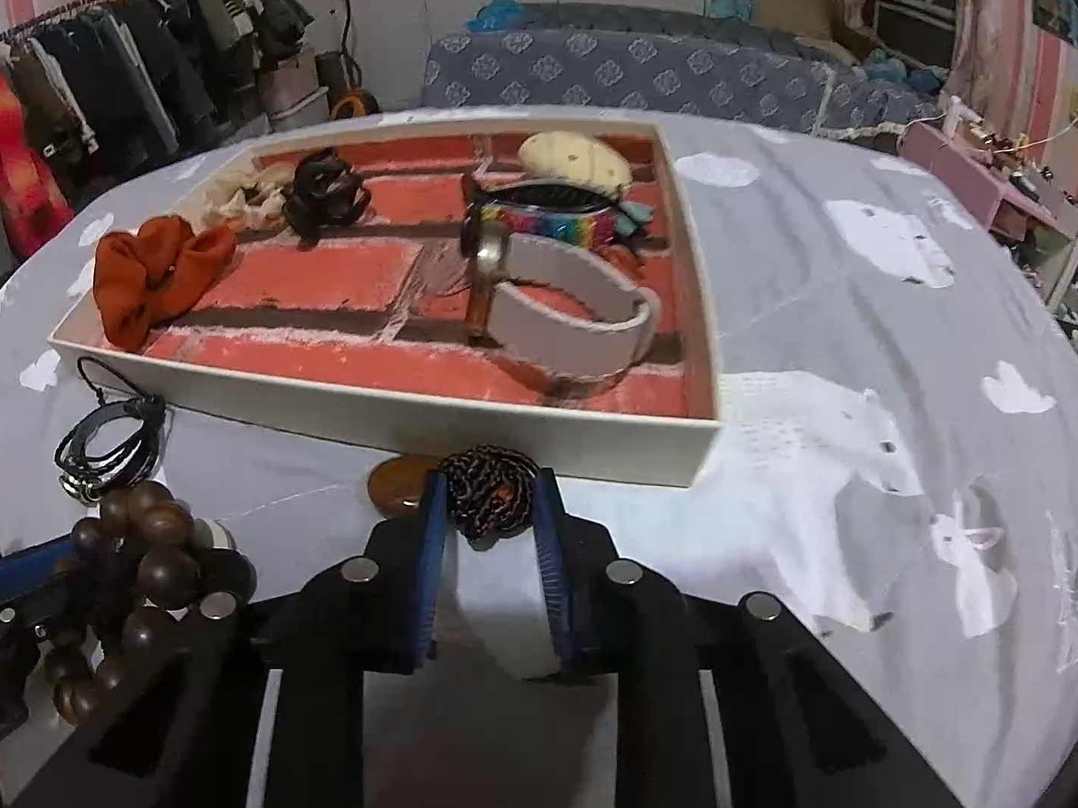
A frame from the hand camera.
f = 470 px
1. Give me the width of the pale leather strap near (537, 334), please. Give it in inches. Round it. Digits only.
2
